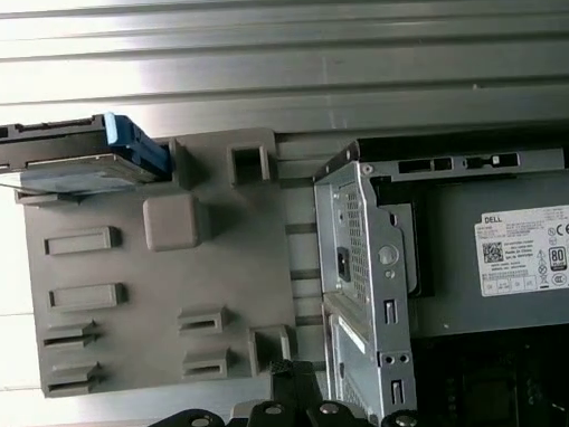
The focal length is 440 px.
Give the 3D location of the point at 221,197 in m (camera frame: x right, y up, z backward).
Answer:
(-0.053, 0.014, -0.372)

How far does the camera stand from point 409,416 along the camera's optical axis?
0.360ft

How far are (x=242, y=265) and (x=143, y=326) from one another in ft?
0.317

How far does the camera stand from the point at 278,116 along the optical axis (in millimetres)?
382

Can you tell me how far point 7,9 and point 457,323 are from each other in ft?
1.402

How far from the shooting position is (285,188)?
1.252ft

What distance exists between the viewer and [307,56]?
38.4 centimetres

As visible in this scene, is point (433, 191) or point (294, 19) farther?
point (294, 19)

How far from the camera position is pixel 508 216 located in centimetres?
23.1

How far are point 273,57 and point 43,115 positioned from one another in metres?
0.205

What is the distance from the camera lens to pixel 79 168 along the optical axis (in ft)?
0.795

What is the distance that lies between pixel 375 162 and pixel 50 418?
346mm

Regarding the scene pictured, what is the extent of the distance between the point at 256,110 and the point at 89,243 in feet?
0.586

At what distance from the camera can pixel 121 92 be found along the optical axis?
373 millimetres

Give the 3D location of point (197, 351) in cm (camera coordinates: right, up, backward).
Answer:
(-7.3, -11.5, -36.7)

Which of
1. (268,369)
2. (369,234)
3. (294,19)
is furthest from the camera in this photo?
(294,19)

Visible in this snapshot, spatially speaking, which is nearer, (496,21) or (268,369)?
(268,369)

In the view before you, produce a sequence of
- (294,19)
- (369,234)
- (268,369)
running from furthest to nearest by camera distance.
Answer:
(294,19) > (268,369) > (369,234)

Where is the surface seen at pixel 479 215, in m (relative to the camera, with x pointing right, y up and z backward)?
(0.099, -0.001, -0.230)

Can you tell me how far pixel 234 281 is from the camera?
0.372m

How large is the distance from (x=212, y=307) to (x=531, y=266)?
236 millimetres

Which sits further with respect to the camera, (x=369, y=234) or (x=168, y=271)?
(x=168, y=271)

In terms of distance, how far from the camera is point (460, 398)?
365 millimetres
